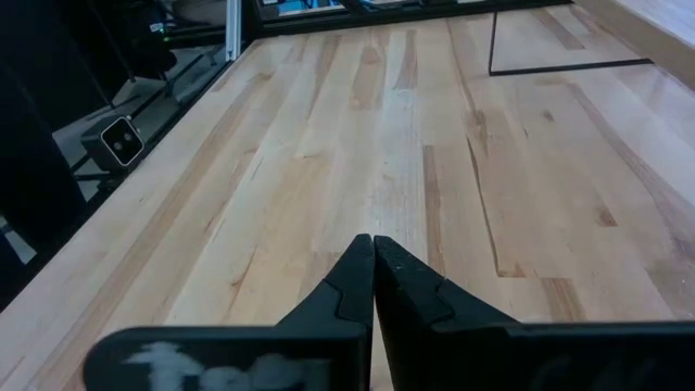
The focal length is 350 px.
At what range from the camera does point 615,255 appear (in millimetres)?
228

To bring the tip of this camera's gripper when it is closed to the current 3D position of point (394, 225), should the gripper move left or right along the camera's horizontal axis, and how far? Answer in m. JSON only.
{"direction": "right", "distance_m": 0.028}

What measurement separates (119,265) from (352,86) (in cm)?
34.2

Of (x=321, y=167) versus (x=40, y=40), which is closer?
(x=321, y=167)

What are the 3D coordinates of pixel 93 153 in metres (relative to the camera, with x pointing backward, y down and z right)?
(-0.370, -0.043, -0.266)

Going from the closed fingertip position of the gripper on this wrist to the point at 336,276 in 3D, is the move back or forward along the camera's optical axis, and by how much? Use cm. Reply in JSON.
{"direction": "back", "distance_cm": 3.3}

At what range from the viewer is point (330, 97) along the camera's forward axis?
1.531ft

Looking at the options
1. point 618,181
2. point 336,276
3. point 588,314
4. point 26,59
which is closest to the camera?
point 336,276

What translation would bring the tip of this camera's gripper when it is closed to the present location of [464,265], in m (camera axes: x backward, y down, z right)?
(-0.131, 0.030, 0.071)

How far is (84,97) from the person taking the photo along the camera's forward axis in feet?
8.89

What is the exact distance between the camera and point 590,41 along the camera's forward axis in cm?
47.7

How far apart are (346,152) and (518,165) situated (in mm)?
161

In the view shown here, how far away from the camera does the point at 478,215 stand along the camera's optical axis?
0.892 feet

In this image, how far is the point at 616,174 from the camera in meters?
0.28

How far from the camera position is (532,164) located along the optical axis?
307mm

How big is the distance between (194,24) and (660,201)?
84.5 cm

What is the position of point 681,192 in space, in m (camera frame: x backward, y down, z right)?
(-0.260, -0.001, 0.250)

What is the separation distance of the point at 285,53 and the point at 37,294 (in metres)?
0.50

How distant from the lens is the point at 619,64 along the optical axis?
41.8 cm

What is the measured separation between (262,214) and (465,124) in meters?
0.23

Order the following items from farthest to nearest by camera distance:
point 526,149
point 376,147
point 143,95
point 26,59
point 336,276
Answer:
point 143,95 → point 26,59 → point 376,147 → point 526,149 → point 336,276

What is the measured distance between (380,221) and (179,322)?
162 millimetres

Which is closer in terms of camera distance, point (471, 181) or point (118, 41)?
point (471, 181)

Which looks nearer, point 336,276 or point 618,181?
point 336,276

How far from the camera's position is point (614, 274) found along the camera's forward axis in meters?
0.22

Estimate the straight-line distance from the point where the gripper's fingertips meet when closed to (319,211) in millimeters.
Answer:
197

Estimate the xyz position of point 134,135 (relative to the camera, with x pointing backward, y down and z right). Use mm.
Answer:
(-400, -67, -241)
